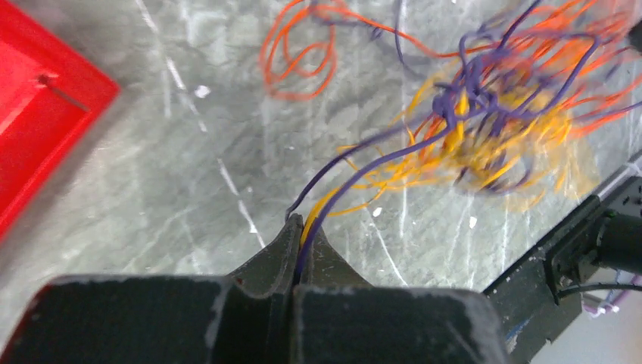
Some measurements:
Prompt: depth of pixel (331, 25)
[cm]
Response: About 21 centimeters from the camera.

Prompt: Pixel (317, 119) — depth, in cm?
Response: Roughly 21 centimeters from the viewpoint.

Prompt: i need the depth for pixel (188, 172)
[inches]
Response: Approximately 7 inches.

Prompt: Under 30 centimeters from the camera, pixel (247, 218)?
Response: Yes.

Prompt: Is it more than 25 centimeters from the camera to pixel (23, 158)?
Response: No.

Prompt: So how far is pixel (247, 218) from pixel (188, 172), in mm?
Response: Straight line: 43 millimeters.

